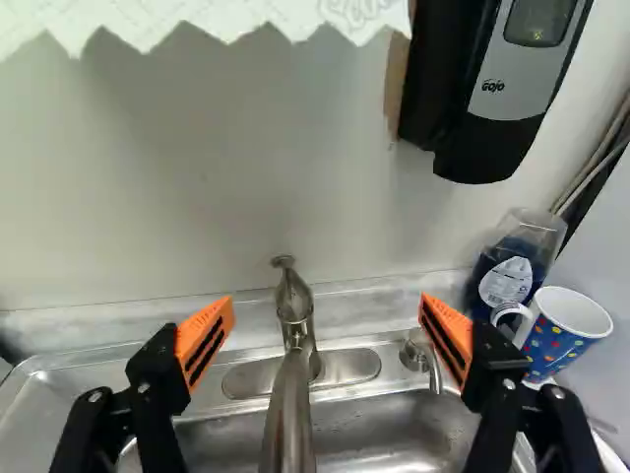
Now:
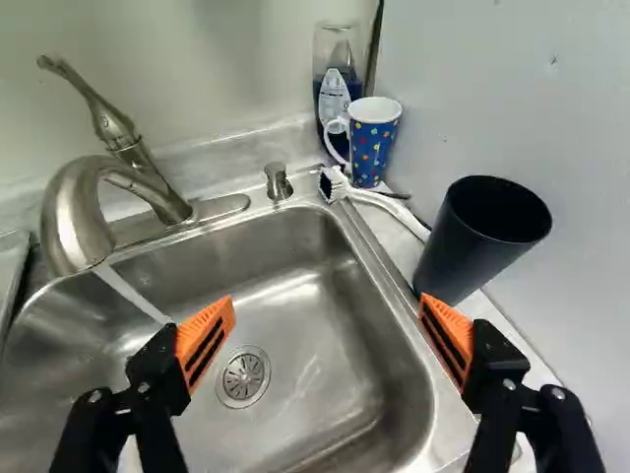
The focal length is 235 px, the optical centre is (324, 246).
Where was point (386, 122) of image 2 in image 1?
[599, 338]
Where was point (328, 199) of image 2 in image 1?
hidden
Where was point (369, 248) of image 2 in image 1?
out of view
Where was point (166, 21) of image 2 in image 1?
[362, 195]
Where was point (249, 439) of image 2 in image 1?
out of view
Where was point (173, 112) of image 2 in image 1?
[329, 262]
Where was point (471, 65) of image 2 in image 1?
out of view
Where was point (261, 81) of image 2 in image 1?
[422, 244]
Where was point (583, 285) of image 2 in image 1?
out of view
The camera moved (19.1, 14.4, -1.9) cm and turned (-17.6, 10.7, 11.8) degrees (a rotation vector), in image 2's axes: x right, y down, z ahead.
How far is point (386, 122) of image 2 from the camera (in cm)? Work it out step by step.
Match in image 1: (599, 338)
Lens distortion: too large to triangulate
Depth by eye ≈ 36.5 cm
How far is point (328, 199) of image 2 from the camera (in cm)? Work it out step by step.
Match in image 1: hidden, so can't triangulate
Depth by eye ≈ 44.7 cm
